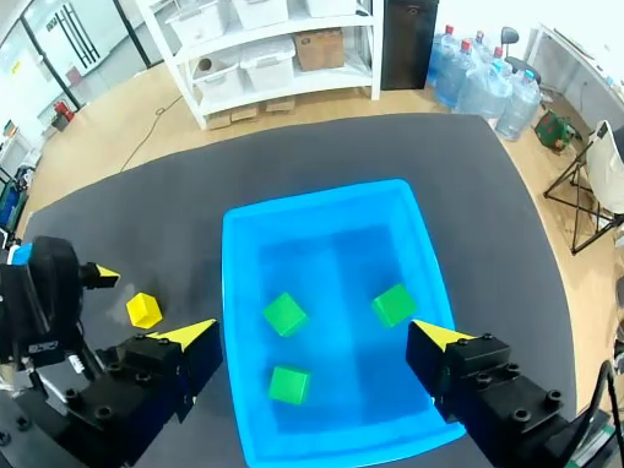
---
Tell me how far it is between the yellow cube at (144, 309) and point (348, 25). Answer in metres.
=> 1.366 m
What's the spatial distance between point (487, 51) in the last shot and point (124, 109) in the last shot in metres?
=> 3.207 m
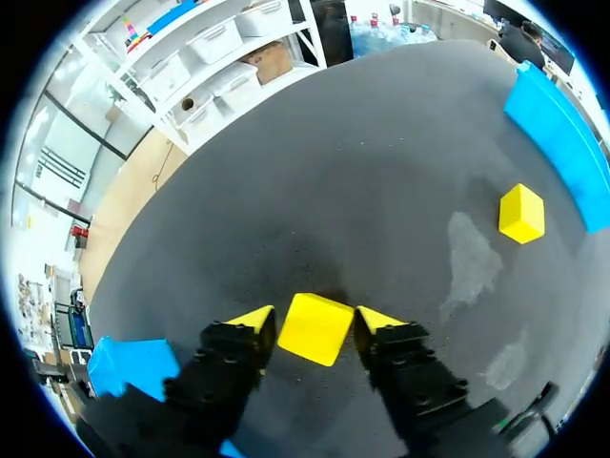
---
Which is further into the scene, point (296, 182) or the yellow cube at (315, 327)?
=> point (296, 182)
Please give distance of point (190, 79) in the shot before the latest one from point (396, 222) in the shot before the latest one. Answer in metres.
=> 1.488 m
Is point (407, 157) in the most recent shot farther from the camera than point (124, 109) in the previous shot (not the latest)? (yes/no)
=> no
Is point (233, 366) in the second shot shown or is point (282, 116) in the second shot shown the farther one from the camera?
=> point (282, 116) in the second shot shown
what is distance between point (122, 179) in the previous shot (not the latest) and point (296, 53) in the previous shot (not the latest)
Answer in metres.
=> 1.326 m
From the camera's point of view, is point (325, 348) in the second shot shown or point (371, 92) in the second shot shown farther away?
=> point (371, 92) in the second shot shown
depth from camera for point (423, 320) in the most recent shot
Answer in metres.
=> 0.103 m
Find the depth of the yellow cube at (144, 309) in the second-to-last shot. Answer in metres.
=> 0.243 m
